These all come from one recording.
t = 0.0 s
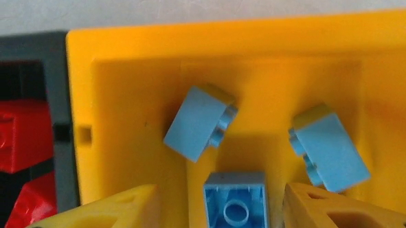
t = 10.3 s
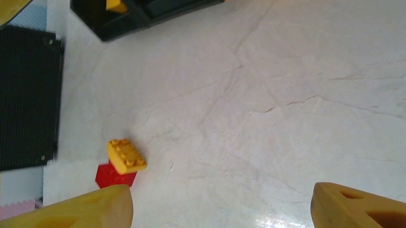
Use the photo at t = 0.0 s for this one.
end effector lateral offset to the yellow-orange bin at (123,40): 0.030 m left
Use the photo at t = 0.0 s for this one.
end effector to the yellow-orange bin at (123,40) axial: 0.013 m
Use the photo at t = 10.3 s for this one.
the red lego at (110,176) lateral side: Left
